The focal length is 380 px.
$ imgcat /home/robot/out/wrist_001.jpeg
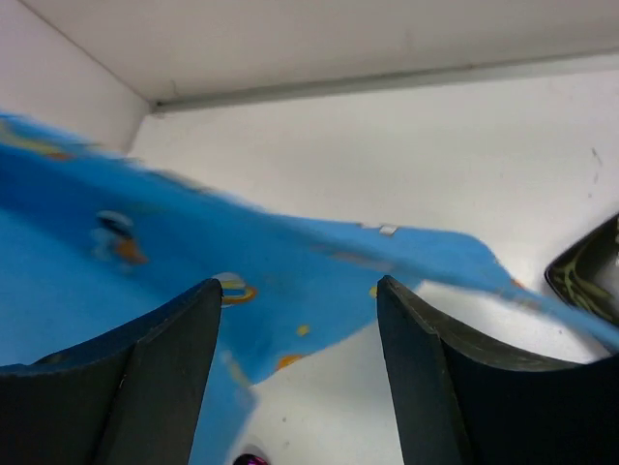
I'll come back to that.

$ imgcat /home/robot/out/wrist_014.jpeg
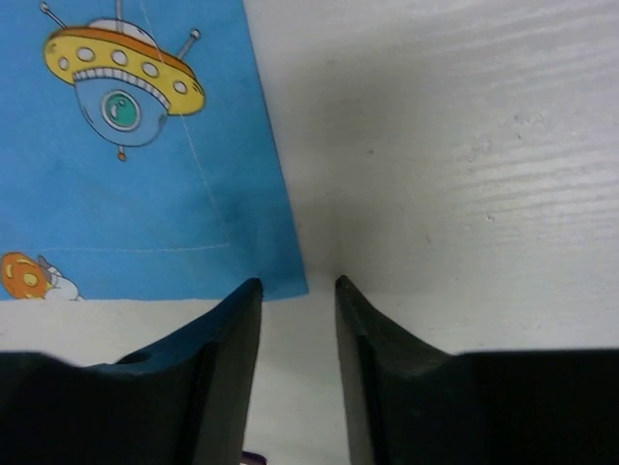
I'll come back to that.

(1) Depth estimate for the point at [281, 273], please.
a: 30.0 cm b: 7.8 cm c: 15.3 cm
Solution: c: 15.3 cm
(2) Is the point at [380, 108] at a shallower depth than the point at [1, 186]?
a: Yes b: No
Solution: a: Yes
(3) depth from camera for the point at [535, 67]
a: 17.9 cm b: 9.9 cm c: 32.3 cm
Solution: b: 9.9 cm
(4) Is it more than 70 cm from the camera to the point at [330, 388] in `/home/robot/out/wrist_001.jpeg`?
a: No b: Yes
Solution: a: No
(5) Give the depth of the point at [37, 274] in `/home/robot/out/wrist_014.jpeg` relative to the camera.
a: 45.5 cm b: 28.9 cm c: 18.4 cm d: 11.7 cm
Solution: c: 18.4 cm
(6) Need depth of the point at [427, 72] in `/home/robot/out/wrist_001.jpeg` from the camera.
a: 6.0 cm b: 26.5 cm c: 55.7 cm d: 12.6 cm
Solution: c: 55.7 cm
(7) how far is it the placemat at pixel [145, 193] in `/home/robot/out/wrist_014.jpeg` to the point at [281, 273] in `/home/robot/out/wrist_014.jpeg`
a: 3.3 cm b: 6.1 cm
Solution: b: 6.1 cm
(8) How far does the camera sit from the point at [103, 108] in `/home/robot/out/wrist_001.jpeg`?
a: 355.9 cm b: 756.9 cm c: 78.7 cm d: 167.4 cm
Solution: c: 78.7 cm
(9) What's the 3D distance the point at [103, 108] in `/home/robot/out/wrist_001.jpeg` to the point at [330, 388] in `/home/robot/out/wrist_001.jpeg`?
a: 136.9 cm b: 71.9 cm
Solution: b: 71.9 cm
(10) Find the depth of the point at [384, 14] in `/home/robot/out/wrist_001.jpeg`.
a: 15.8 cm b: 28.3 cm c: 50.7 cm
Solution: c: 50.7 cm
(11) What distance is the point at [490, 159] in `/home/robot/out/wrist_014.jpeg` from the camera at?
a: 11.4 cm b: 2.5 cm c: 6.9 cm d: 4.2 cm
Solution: a: 11.4 cm
